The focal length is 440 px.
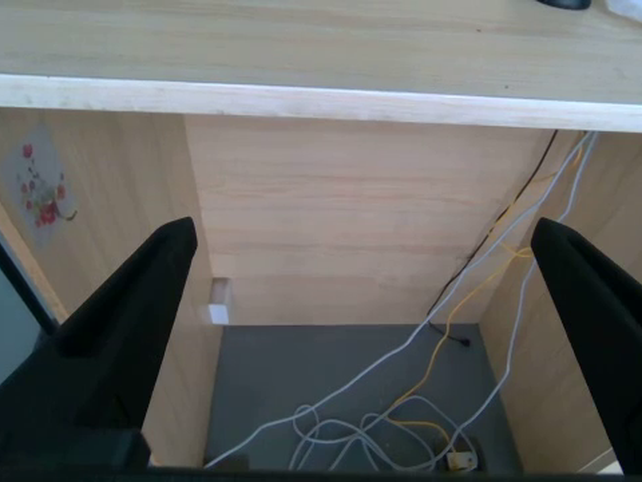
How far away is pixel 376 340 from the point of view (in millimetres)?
1197

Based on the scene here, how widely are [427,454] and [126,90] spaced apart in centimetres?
103.5

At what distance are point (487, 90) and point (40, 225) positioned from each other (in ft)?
1.090

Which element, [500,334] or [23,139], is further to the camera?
[500,334]

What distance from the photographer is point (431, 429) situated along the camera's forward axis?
1.044 metres

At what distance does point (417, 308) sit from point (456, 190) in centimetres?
41.4

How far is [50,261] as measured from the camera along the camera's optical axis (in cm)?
35.0

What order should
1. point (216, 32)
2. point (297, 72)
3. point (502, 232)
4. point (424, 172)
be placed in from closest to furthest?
point (297, 72) < point (216, 32) < point (424, 172) < point (502, 232)

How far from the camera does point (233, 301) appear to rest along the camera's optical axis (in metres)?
1.129

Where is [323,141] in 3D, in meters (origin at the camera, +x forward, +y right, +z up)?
(0.796, 0.004, 0.179)

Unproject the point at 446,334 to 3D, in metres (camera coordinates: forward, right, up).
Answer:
(1.207, 0.351, -0.264)

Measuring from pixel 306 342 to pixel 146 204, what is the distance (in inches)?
28.68

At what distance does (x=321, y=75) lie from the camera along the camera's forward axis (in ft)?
0.822

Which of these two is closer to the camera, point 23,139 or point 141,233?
point 23,139

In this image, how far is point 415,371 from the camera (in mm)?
1141

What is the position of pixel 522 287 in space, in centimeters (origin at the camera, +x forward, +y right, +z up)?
(101.0, 47.6, -11.1)

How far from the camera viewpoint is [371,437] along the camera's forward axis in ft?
3.375

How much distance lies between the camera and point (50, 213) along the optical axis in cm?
35.0

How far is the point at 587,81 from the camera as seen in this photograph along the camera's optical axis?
27.0cm

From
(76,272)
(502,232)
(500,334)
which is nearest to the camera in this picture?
(76,272)

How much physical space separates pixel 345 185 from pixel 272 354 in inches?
21.33

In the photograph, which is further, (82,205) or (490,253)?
(490,253)

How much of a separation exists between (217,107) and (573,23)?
29.5cm
